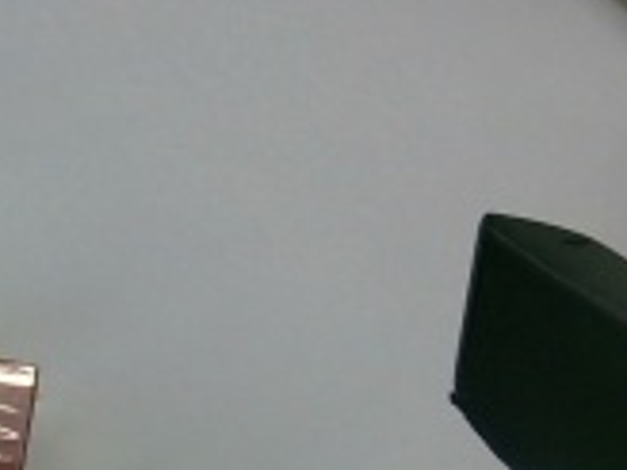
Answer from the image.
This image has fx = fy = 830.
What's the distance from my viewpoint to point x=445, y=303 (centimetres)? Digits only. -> 28.4
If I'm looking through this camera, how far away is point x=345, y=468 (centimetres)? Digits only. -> 22.7
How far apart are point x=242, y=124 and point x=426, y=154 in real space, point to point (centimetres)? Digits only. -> 7.4
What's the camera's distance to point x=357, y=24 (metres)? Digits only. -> 0.367
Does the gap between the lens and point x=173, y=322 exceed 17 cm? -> Yes
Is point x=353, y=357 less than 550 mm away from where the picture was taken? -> Yes
